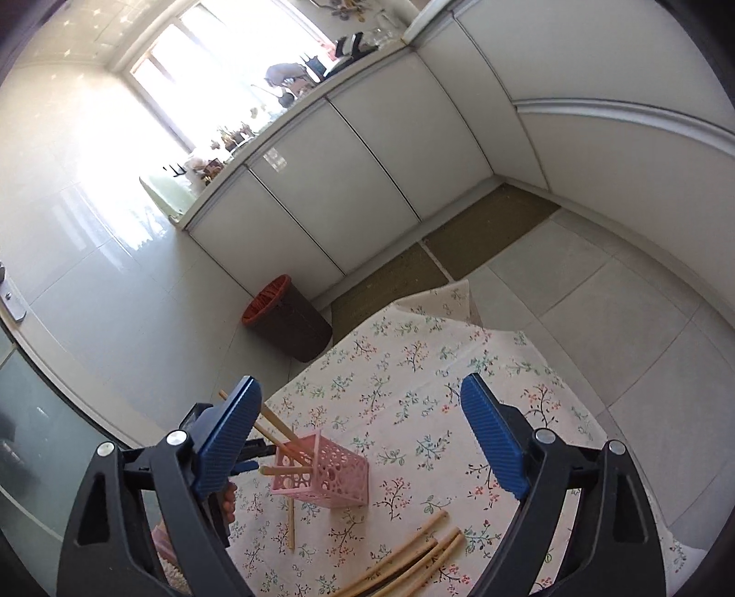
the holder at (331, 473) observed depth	0.279 m
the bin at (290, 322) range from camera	1.018 m
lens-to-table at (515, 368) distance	0.300 m
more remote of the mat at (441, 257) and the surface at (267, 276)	the surface at (267, 276)
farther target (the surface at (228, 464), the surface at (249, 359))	the surface at (249, 359)
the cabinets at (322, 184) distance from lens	1.011 m
